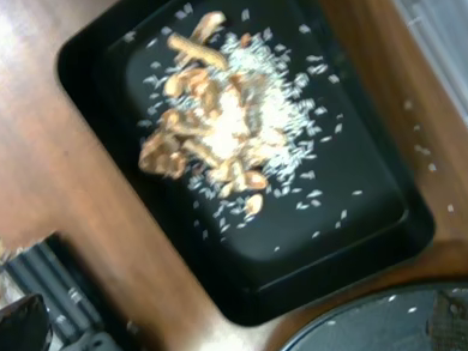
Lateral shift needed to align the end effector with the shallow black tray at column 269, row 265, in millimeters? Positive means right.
25
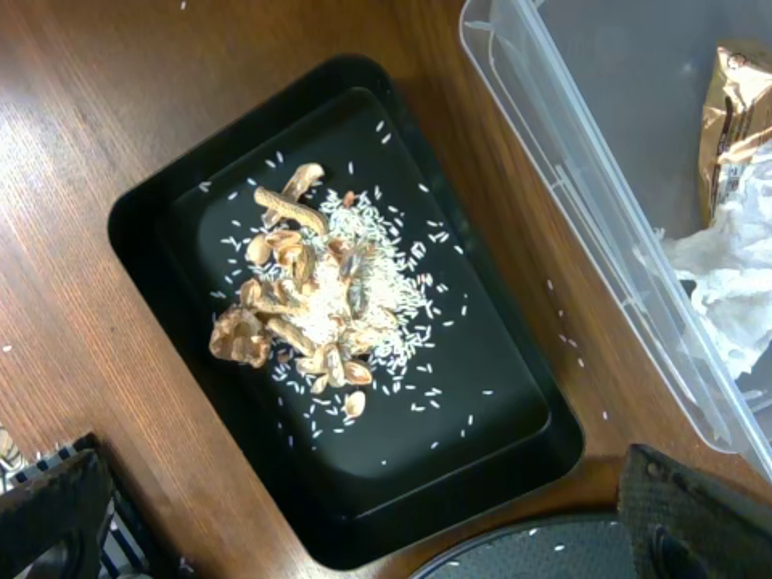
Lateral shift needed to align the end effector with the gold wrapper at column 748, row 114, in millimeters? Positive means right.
197
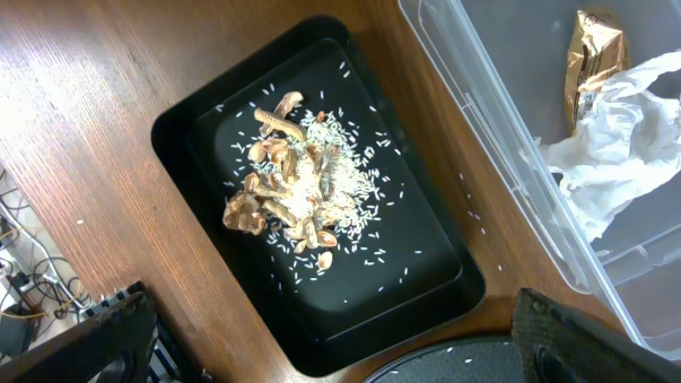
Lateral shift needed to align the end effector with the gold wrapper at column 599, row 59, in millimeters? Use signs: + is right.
196
